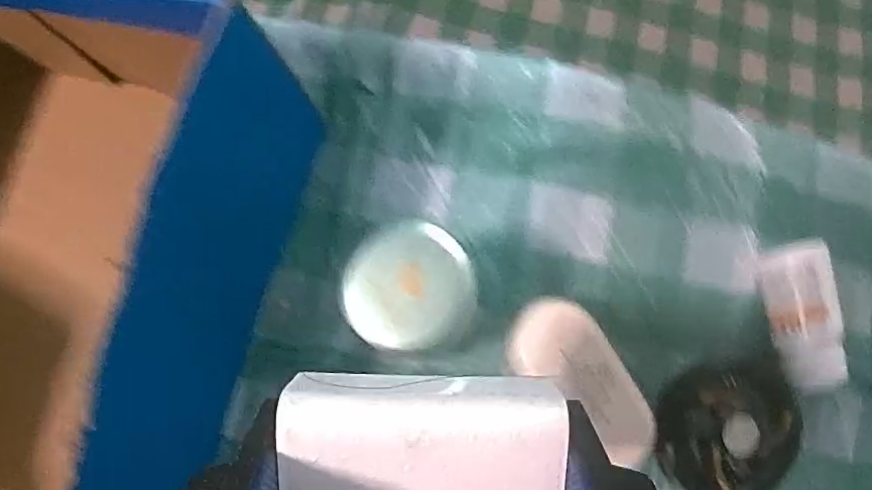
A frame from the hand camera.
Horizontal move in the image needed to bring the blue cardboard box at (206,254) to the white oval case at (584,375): right.
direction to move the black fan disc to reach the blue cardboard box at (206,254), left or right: left
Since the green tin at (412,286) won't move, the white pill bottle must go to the left in the image to meet it.
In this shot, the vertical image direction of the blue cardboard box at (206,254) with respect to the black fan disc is up.
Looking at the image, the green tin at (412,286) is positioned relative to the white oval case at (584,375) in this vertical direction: up.
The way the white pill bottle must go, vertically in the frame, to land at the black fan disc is down.
